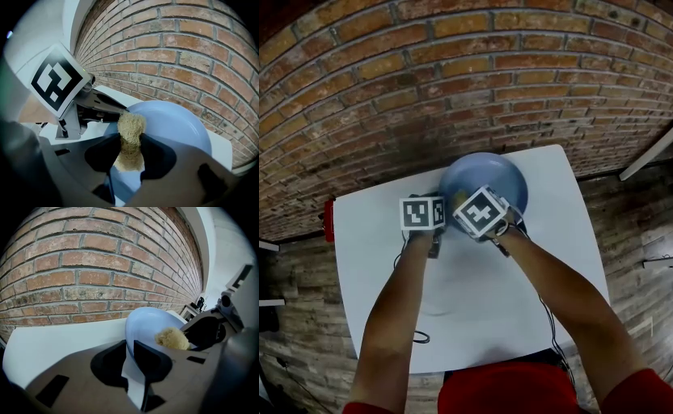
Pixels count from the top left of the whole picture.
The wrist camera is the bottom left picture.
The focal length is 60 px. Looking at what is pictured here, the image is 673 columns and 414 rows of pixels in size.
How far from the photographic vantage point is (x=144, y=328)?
16.6 cm

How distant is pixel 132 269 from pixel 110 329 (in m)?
0.24

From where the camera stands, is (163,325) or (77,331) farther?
(163,325)

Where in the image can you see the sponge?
(172, 338)

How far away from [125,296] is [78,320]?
25.4 centimetres

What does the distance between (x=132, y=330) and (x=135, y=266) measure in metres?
0.24

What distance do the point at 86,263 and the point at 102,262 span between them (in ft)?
0.17

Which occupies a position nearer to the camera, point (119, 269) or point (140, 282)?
point (119, 269)

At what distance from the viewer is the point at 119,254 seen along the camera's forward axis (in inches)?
6.57

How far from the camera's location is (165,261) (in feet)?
0.81

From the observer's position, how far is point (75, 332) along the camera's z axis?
0.12 meters

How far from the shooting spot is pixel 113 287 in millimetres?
231

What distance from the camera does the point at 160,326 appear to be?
0.19m

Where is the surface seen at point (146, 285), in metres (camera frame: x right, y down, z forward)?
(0.090, -0.131, 0.295)

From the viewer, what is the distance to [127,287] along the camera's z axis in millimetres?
257

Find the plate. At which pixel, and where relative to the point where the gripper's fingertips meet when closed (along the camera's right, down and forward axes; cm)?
(148,322), offset (5.1, -1.5, 7.4)

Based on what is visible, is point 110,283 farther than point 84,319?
No

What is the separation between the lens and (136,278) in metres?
0.25

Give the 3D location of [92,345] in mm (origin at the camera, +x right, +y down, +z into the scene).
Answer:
(-81, 78, 113)
